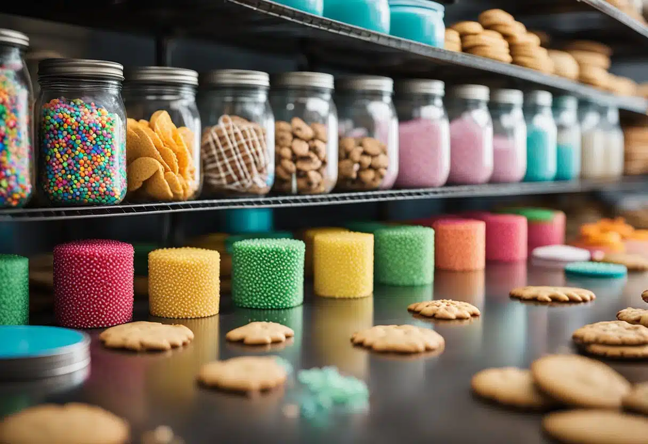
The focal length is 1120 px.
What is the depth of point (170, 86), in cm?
115.9
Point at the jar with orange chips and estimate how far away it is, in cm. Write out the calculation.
Position in the image: (162, 134)
Edges: (159, 66), (165, 200)
Size in the image = √((165 - 159)² + (200 - 66)²) = 134 px
Real size ≈ 13.8 cm
Distance = focal length · real size / size in the image = 1120 · 13.8 / 134 = 115.3 cm
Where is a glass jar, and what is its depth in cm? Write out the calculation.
Position in the image: (81, 132)
Edges: (77, 58), (84, 204)
Size in the image = √((84 - 77)² + (204 - 58)²) = 146 px
Real size ≈ 13.7 cm
Distance = focal length · real size / size in the image = 1120 · 13.7 / 146 = 105.1 cm
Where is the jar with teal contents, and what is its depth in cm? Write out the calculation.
Position in the image: (540, 137)
Edges: (539, 90), (542, 180)
Size in the image = √((542 - 539)² + (180 - 90)²) = 90 px
Real size ≈ 13.5 cm
Distance = focal length · real size / size in the image = 1120 · 13.5 / 90 = 168.0 cm
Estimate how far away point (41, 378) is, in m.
0.947
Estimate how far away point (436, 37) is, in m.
1.393
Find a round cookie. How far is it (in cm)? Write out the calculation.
Position in the image: (579, 381)
Edges: (530, 367), (626, 393)
Size in the image = √((626 - 530)² + (393 - 367)²) = 99 px
Real size ≈ 8.3 cm
Distance = focal length · real size / size in the image = 1120 · 8.3 / 99 = 93.9 cm
